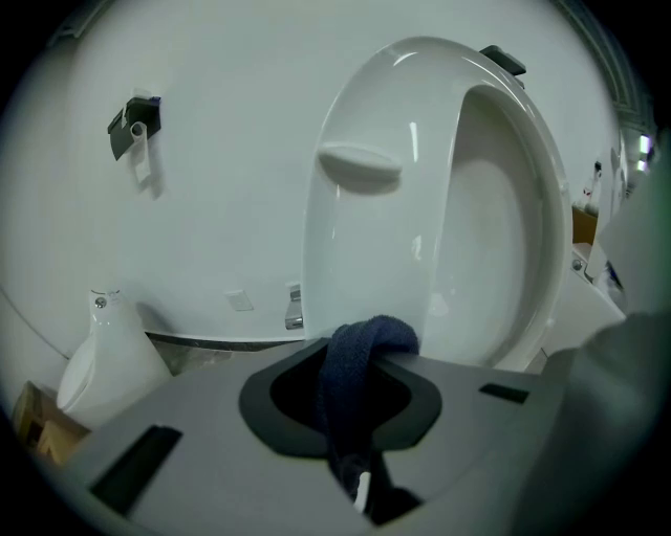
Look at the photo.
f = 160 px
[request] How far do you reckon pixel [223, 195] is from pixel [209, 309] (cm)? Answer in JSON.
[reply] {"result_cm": 49.4}
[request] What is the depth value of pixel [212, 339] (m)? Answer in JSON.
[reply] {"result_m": 0.666}
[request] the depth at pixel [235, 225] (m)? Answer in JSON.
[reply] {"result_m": 0.398}
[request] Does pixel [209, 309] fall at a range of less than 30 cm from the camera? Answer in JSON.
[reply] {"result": false}
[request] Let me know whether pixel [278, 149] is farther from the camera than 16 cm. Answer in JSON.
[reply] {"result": true}
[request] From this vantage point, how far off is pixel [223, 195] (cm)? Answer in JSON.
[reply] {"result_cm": 35.3}
